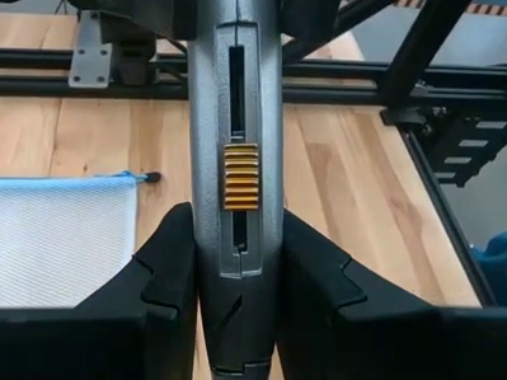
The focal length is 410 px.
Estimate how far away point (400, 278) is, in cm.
42.9
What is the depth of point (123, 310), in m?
0.056
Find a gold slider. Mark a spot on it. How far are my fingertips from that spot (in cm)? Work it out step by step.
Where the fingertips would meet: at (232, 227), depth ≈ 11.0 cm
Gold slider: at (238, 178), depth ≈ 7.9 cm
Forward = object depth − fingertip depth = 7.9 − 11.0 = -3.1 cm
Right of the fingertips ≈ -0.2 cm
Down from the fingertips ≈ -1.5 cm
Total distance = √(forward² + right² + down²) = √((-3.1)² + (-0.2)² + (-1.5)²) = 3.4 cm
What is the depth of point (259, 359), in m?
0.083
